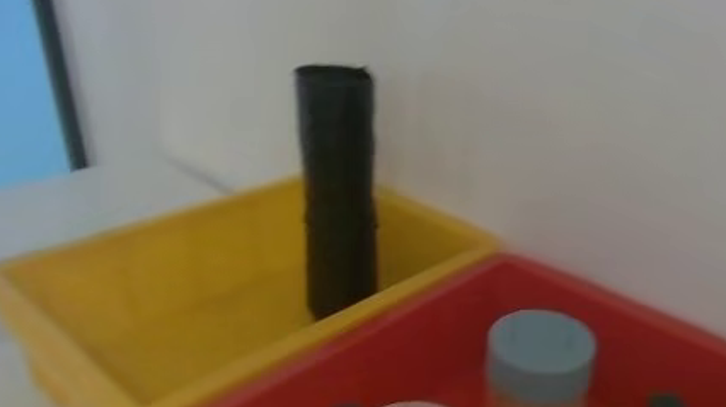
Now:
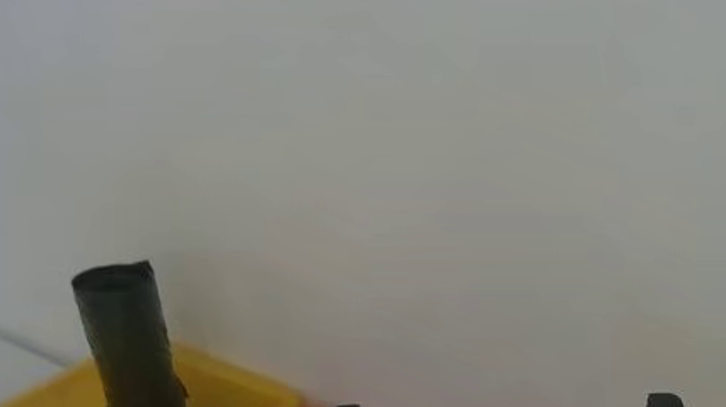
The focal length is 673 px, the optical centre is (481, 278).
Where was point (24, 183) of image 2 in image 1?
[237, 2]
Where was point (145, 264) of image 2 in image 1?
[363, 71]
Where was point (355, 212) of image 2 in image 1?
[608, 20]
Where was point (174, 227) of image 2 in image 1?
[388, 46]
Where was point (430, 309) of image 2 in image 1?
[677, 141]
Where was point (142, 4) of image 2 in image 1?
out of view
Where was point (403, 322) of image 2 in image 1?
[638, 158]
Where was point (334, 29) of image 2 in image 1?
out of view
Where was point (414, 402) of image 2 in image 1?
[630, 256]
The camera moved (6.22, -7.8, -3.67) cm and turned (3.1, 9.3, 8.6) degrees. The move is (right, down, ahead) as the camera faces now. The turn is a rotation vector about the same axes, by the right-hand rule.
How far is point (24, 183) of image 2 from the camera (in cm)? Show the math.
In image 1: (237, 2)
Lens distortion: small
Corrected for the turn = (237, 2) rotated by (-3.1, -9.3, -8.6) degrees = (72, 73)
Shift in y = 73 - 183 = -110 px
Pixels from centre = 73 - 278 = -205 px
Depth = (focal length · move down - pixels from centre · move ahead) / shift = (673 · (-7.8) - (-205) · (-3.67)) / (-110) = (-5249.4 - 752.35) / (-110) = -6001.75 / (-110) = 54.6 cm
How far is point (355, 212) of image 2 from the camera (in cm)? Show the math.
In image 1: (608, 20)
Lens distortion: small
Corrected for the turn = (608, 20) rotated by (-3.1, -9.3, -8.6) degrees = (460, 56)
Shift in y = 56 - 212 = -156 px
Pixels from centre = 56 - 278 = -222 px
Depth = (focal length · move down - pixels from centre · move ahead) / shift = (673 · (-7.8) - (-222) · (-3.67)) / (-156) = (-5249.4 - 814.74) / (-156) = -6064.14 / (-156) = 38.9 cm
